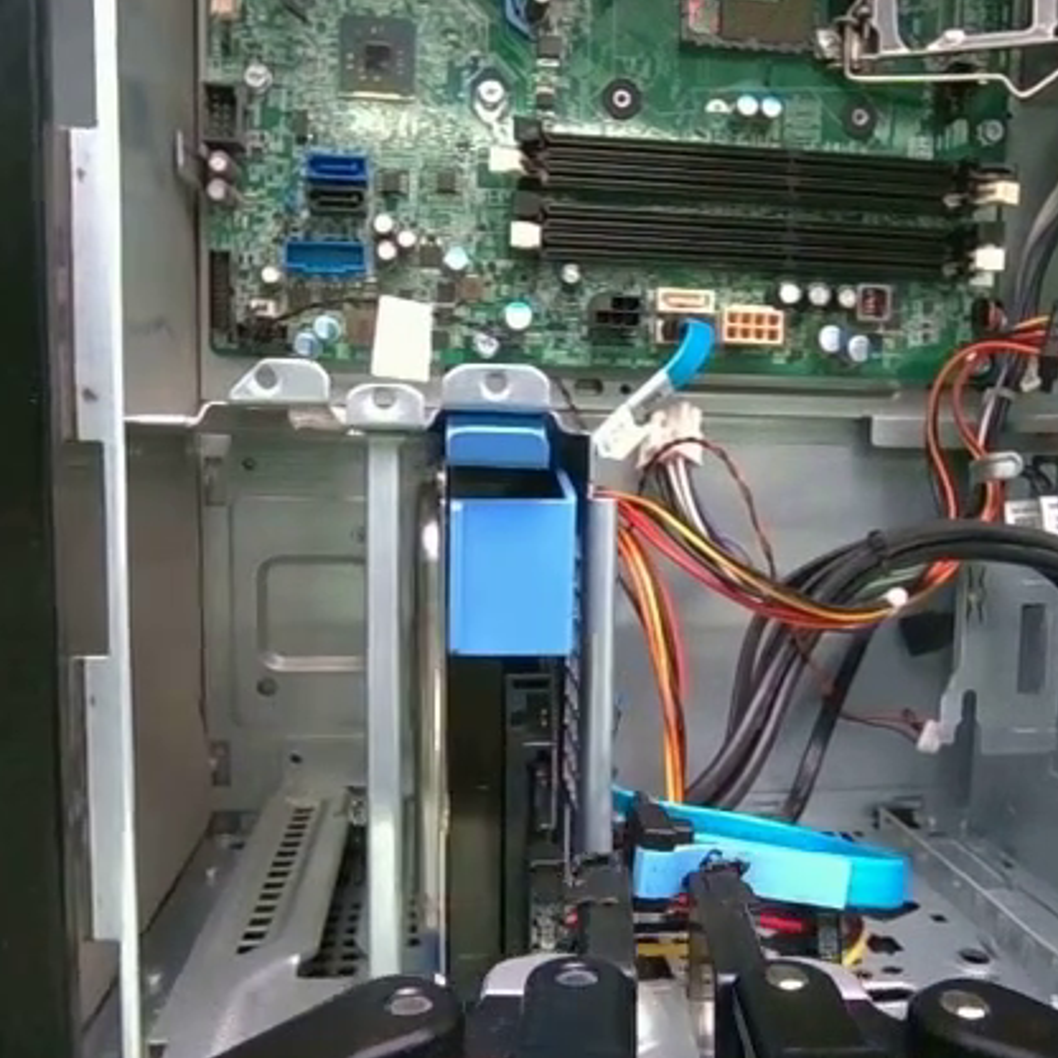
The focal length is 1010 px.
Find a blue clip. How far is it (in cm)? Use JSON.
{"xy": [792, 863], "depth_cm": 17.4}
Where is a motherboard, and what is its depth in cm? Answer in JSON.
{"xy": [565, 138], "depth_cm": 29.8}
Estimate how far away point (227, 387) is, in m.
0.301
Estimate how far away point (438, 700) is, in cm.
17.5
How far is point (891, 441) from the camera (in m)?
0.332
